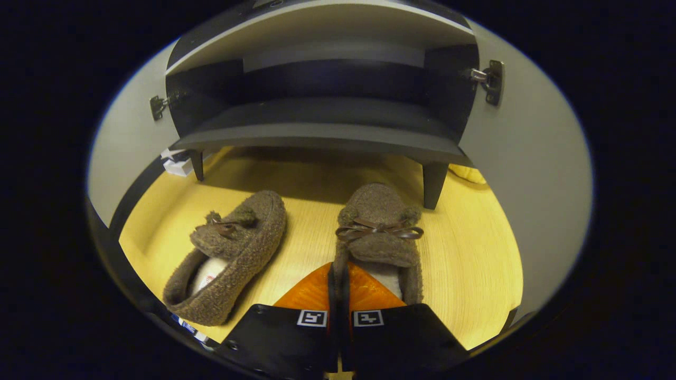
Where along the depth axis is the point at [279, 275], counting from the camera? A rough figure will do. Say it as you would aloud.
seven inches

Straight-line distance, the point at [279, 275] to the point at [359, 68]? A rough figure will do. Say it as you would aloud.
eighteen inches

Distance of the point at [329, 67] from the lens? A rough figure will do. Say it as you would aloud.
eleven inches

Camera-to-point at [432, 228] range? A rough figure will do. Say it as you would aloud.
nine inches

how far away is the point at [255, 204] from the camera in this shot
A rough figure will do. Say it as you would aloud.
seven inches

